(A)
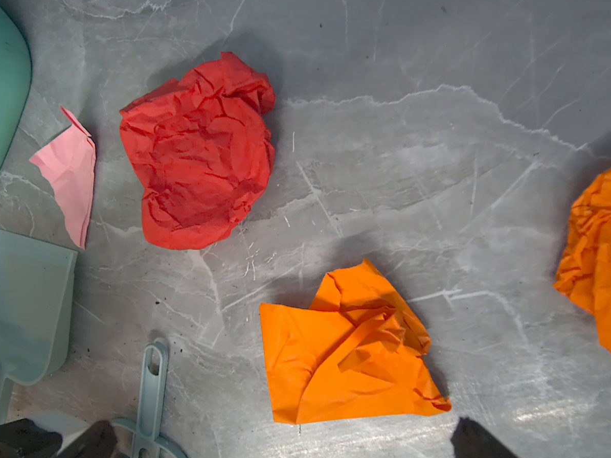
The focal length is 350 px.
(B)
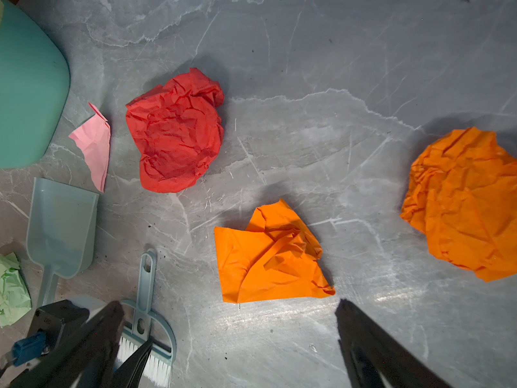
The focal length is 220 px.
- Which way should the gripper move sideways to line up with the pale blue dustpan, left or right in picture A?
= left
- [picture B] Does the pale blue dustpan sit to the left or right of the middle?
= left
